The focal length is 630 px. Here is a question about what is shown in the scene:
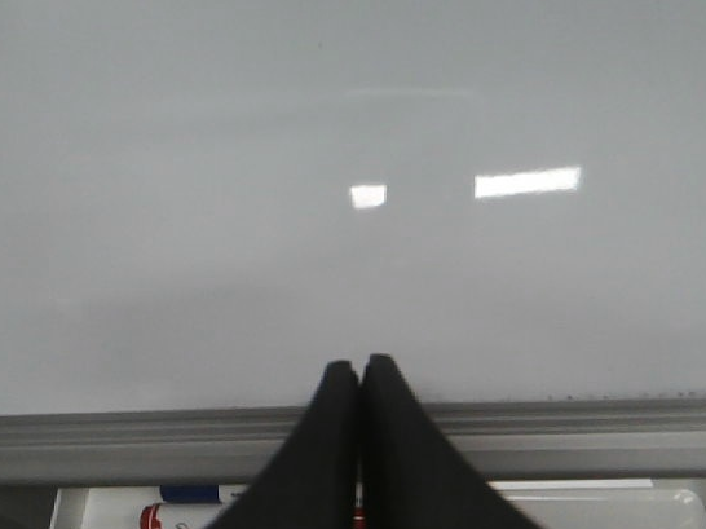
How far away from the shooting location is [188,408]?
20.2 centimetres

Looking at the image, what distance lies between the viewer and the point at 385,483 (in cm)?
7.8

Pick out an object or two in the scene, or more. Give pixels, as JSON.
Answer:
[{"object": "rail", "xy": [101, 436]}, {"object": "white tray", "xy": [617, 511]}]

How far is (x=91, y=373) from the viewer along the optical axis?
0.224 meters

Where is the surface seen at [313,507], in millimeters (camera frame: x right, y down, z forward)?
(-4, 26, 71)

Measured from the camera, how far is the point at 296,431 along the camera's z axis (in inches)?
3.48

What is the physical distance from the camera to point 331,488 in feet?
0.245

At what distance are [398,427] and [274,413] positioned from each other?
0.361ft

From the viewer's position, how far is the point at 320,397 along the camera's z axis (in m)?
0.097

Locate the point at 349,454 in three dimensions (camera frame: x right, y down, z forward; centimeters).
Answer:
(0.0, 2.5, 8.6)

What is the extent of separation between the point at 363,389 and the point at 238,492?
0.477 ft

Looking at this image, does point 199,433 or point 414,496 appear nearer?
point 414,496

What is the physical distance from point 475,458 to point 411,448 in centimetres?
10.6

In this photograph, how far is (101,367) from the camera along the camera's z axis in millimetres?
224

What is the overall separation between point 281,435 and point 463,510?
127 mm

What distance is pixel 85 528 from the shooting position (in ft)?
1.029

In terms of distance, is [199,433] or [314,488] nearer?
[314,488]
